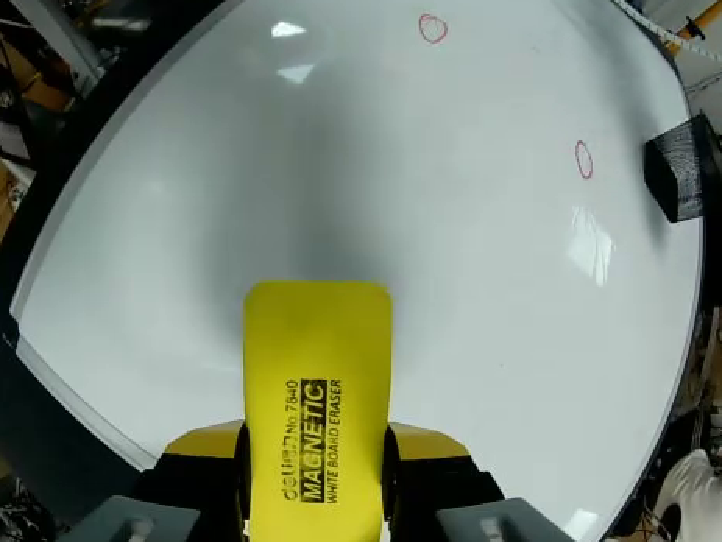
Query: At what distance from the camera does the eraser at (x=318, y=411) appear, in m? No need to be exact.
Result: 0.09 m
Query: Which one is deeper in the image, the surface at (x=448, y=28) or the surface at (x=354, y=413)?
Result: the surface at (x=448, y=28)
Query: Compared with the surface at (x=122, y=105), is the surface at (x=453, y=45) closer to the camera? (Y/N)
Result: N
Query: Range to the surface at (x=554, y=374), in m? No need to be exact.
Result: 0.19 m
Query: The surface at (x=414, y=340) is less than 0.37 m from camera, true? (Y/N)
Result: Y
